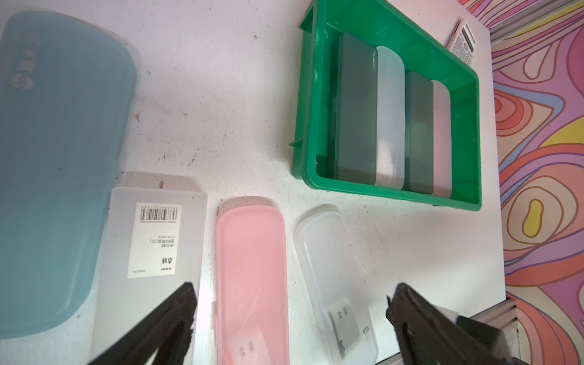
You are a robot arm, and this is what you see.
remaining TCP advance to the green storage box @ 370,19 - 290 millimetres.
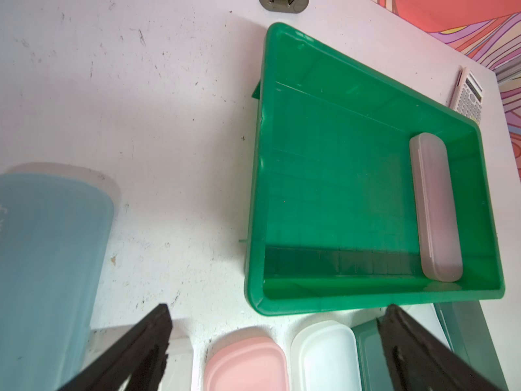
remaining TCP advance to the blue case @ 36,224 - 62 millimetres.
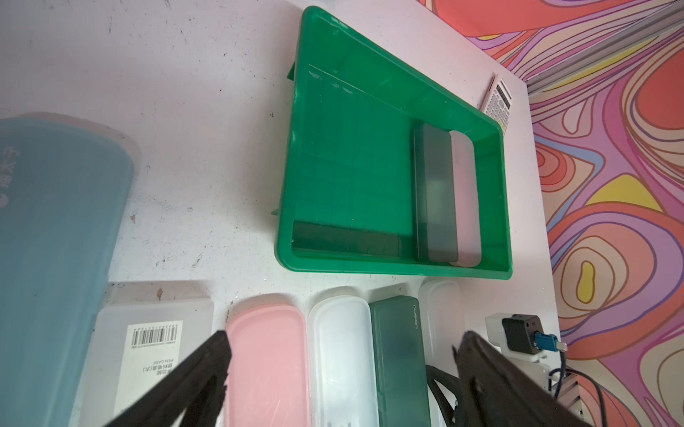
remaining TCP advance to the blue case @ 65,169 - 99 millimetres.
